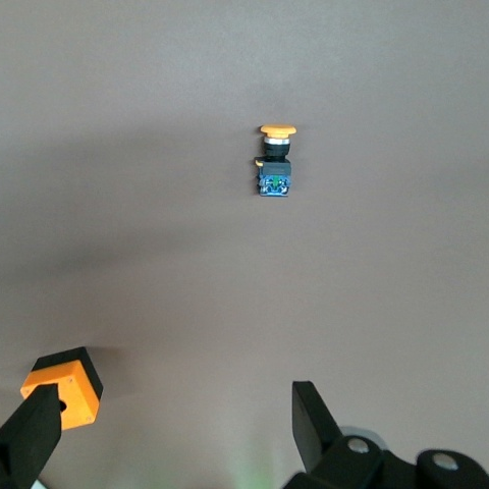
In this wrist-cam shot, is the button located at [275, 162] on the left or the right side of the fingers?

Hmm, right.

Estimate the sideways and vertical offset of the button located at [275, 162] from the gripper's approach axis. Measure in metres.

Move 0.097 m right and 0.121 m up.

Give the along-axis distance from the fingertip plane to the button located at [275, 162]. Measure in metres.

Around 0.298 m to go.

